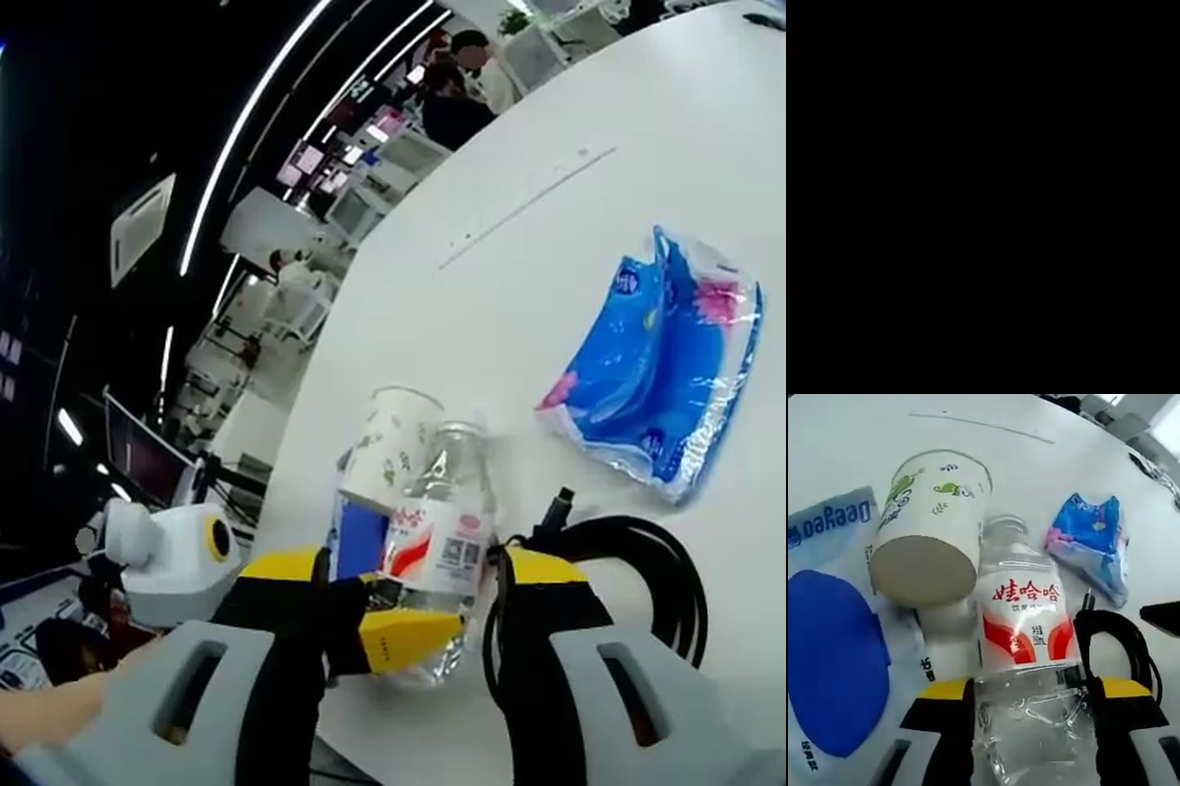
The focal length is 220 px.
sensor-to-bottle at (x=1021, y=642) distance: 9.8 centimetres
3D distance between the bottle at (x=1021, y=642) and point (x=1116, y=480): 50.3 centimetres
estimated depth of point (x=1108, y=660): 16.8 centimetres
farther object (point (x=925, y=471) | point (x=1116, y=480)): point (x=1116, y=480)
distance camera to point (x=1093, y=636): 17.6 centimetres
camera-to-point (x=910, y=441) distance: 23.3 centimetres
